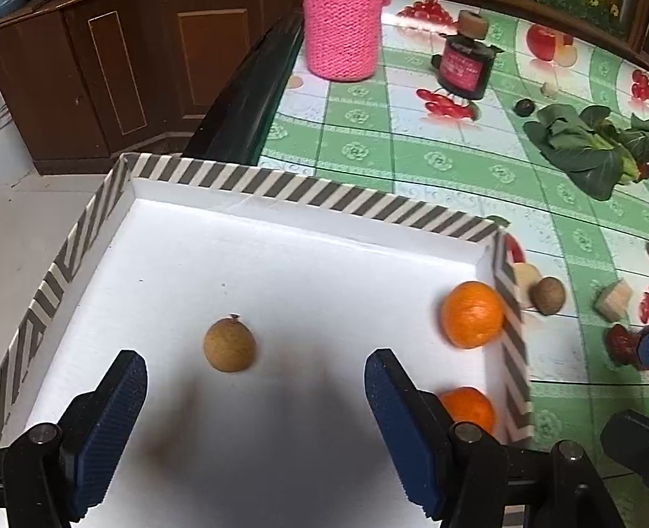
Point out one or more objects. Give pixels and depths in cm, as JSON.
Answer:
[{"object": "dark jar", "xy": [461, 64], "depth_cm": 34.0}, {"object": "brown longan", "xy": [230, 345], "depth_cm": 15.8}]

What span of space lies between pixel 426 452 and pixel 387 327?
0.120 metres

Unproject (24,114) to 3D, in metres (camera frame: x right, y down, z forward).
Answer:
(-1.105, -0.572, 1.046)

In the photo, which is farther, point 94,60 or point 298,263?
point 94,60

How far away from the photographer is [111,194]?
0.182 meters

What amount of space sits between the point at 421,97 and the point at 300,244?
0.784ft

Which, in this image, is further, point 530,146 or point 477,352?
point 530,146

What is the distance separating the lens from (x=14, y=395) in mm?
117

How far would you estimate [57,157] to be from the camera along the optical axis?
1229 mm

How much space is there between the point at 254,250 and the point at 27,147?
1.579 meters

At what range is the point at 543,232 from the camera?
10.17 inches

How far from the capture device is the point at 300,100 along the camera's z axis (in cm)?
33.0

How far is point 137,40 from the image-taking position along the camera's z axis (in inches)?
40.17

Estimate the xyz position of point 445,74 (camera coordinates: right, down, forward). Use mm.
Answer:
(137, -198, 363)

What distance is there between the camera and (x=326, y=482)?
0.481 feet

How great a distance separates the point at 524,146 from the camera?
326 mm

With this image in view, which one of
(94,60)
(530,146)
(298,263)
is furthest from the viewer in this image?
(94,60)

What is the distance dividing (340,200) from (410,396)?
132 mm
